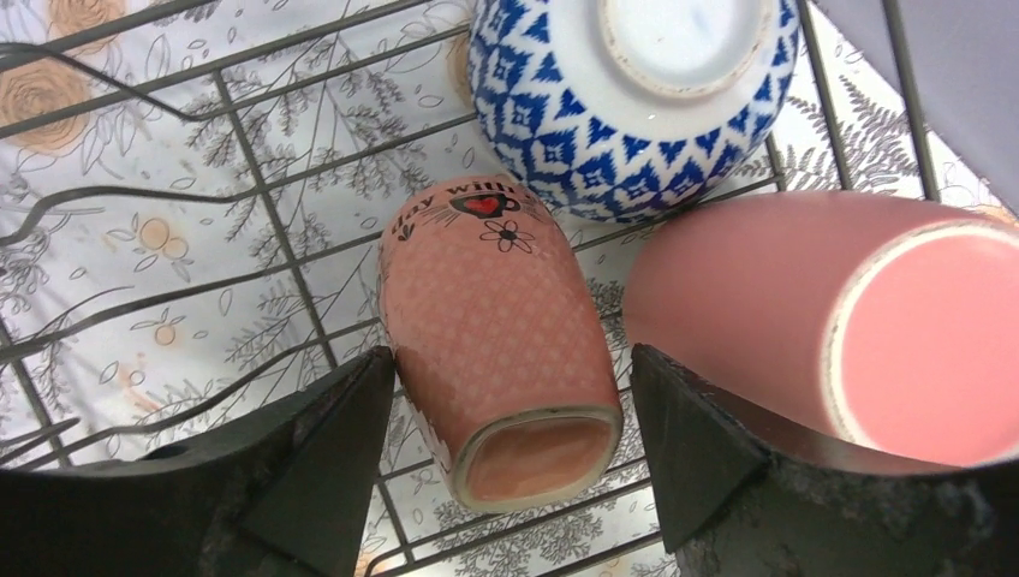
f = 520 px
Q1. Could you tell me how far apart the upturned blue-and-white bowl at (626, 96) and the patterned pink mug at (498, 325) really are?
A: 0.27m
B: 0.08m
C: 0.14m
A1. B: 0.08m

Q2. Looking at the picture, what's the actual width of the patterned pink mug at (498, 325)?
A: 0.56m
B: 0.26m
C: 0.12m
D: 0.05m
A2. D: 0.05m

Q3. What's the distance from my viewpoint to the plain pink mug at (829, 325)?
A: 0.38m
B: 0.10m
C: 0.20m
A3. B: 0.10m

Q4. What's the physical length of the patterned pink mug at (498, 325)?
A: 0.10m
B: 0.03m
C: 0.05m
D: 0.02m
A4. A: 0.10m

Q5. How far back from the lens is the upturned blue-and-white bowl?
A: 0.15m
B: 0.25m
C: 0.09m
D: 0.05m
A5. A: 0.15m

